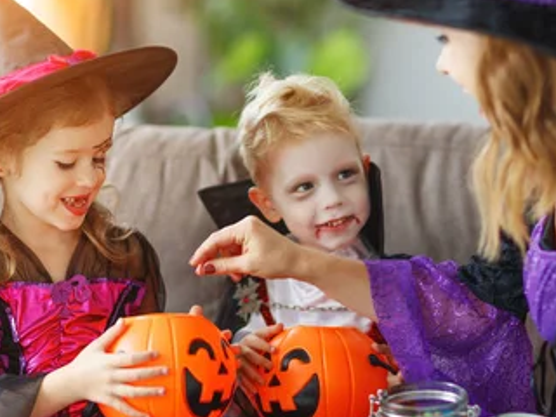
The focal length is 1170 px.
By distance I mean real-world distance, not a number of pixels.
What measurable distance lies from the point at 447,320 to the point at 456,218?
522 mm

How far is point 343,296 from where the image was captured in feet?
6.71

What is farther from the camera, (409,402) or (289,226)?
(289,226)

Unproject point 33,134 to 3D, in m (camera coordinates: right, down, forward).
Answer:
(-0.44, -0.13, 2.10)

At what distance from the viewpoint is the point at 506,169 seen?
1534mm

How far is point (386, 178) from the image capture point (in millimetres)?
2561

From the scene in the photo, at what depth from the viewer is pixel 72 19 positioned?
430 centimetres

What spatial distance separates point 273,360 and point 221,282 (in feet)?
1.59

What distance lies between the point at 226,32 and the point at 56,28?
3.12 ft

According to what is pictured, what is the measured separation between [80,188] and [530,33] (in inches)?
38.1

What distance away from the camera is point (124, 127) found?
9.14 feet

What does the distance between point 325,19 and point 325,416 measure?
3362 mm

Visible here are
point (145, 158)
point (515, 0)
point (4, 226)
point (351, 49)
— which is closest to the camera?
point (515, 0)

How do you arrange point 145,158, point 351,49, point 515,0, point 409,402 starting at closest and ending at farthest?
point 515,0, point 409,402, point 145,158, point 351,49

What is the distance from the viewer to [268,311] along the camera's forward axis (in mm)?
2439

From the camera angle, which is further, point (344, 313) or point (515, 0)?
point (344, 313)

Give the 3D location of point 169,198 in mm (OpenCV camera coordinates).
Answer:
(-242, -21, 2619)

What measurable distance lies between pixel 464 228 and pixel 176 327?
0.82 meters

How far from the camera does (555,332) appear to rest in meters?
1.59

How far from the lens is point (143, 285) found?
2281 millimetres

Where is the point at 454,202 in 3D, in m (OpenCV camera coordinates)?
(0.38, -0.01, 2.50)

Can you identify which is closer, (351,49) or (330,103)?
(330,103)

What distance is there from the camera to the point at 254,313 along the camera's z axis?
7.98ft
